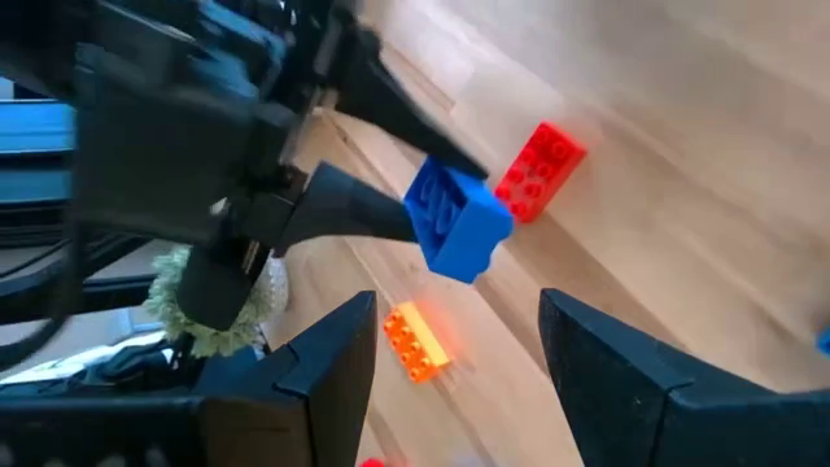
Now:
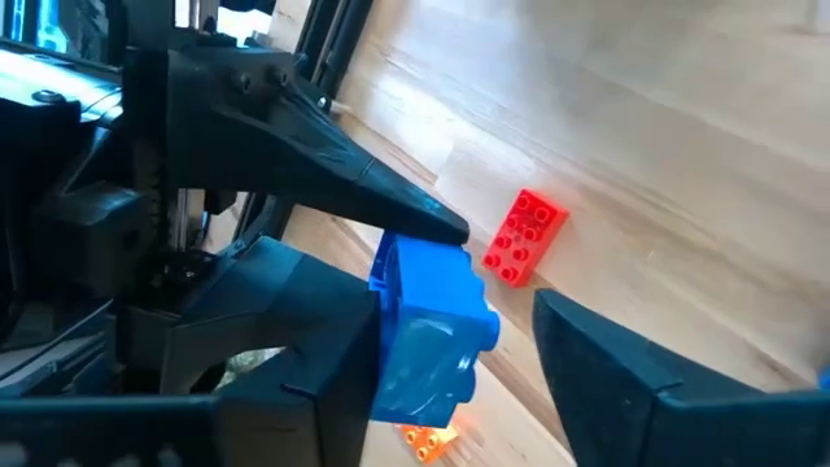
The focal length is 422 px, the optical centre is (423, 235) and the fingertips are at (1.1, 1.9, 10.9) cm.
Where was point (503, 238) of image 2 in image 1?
[516, 171]
